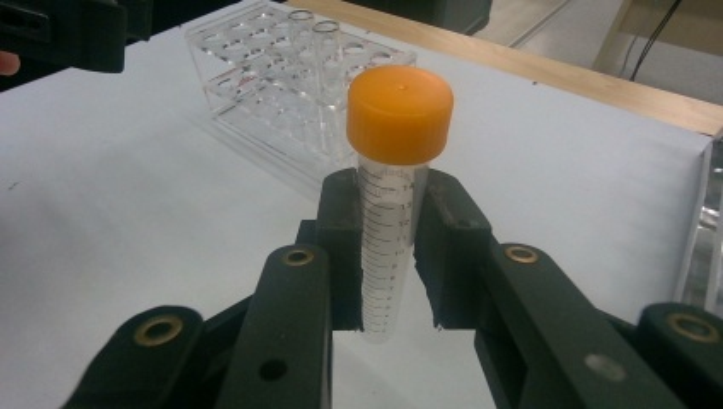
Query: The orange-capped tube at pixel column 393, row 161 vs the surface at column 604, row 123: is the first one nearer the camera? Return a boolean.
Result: True
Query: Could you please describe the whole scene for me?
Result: A dark gripper is holding a clear, graduated plastic tube with an orange cap upright above a white surface. Behind it is a clear rack with a few clear tubes standing in it. A light wooden edge runs along the back, and part of a metallic tray-like object shows at the right.
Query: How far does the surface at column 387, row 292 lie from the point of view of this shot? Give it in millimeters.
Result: Along the camera's viewing axis, the surface at column 387, row 292 is 100 mm out.
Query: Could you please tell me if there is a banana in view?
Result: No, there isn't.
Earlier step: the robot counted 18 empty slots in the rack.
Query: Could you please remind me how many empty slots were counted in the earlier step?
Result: 18 empty slots
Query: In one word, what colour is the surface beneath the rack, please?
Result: White
